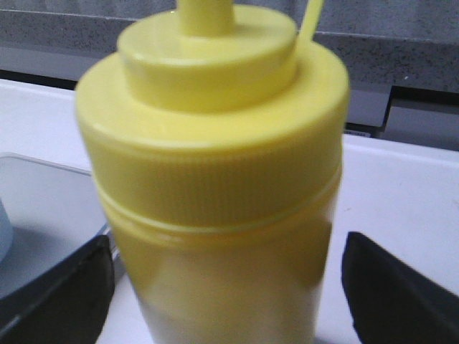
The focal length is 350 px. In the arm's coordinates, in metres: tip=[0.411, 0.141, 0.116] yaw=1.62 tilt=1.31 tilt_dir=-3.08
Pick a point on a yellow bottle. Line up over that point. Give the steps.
Yellow bottle: at (211, 121)
Spot straight below the gripper: (236, 260)
Error right in the image ≈ 0.000 m
Error up in the image ≈ -0.020 m, after correcting for the viewing angle (in raw pixels, the point is above the landing spot)
Image right, in the arm's axes = (cos(yaw), sin(yaw)) = (cos(1.62), sin(1.62)) = (-0.049, 0.999)
Image up, in the arm's axes = (-sin(yaw), cos(yaw)) = (-0.999, -0.049)
Move = error right · image right + error up · image up = 0.000 · (-0.049, 0.999) + (-0.020) · (-0.999, -0.049) = (0.020, 0.001) m
Goal = tip + move = (0.411, 0.141) + (0.020, 0.001) = (0.431, 0.142) m
Length of the move = √(0.020² + 0.001²) = 0.02002 m
Lined up before moving (within 0.02 m)? 0.02002 ≥ 0.02, so no
